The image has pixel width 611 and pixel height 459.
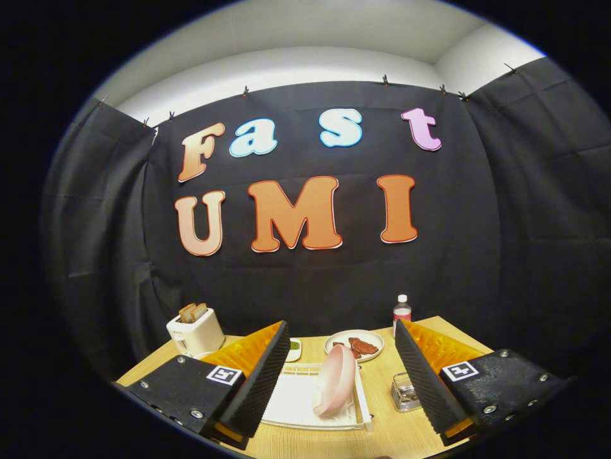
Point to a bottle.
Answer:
(401, 312)

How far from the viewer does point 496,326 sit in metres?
0.57

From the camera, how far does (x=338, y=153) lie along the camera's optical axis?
75.5cm

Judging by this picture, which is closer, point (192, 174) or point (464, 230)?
point (464, 230)

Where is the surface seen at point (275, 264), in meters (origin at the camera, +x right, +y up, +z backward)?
(-0.116, -0.150, -0.770)

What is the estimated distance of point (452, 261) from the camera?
0.70m

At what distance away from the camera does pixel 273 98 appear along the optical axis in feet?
2.59

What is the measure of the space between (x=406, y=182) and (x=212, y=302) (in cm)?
99.1

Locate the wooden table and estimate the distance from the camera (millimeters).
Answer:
(382, 376), 375 millimeters

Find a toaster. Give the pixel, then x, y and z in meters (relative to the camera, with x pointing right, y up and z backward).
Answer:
[195, 331], at (-0.338, -0.329, -0.477)

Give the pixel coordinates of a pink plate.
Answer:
(334, 380)

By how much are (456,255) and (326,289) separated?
56.5 centimetres

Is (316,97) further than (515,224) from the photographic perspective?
Yes

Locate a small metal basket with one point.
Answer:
(405, 394)

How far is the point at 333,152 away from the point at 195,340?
87.6 centimetres

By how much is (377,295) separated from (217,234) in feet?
2.26

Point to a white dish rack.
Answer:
(297, 403)

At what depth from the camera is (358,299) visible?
0.73 metres

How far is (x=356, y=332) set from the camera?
62.1cm

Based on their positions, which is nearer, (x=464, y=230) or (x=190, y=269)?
(x=464, y=230)

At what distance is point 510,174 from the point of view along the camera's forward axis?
53.9 centimetres

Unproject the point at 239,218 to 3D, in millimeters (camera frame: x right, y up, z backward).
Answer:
(-258, 51, -786)

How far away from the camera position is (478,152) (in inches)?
25.83
